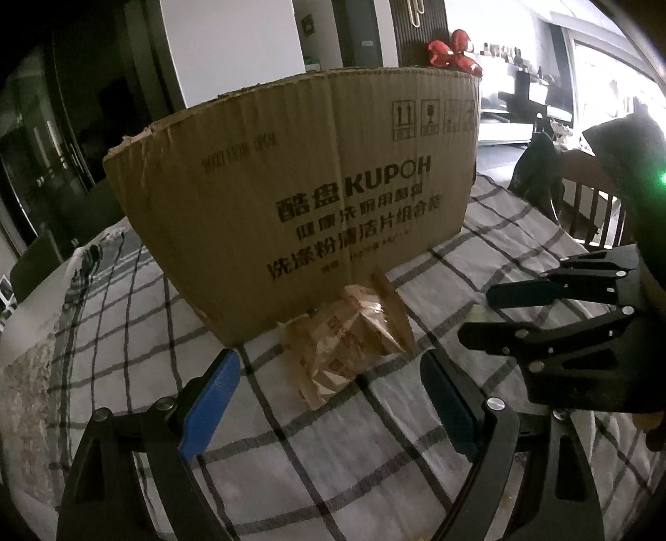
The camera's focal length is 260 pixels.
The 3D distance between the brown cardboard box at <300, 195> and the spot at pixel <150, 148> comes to 7.3cm.
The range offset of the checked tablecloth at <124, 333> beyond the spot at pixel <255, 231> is 7.7cm.
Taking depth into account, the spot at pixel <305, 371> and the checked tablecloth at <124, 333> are 20.5cm apart.
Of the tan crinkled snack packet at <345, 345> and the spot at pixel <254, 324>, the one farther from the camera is the spot at pixel <254, 324>.
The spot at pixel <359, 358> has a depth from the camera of 13.4cm.
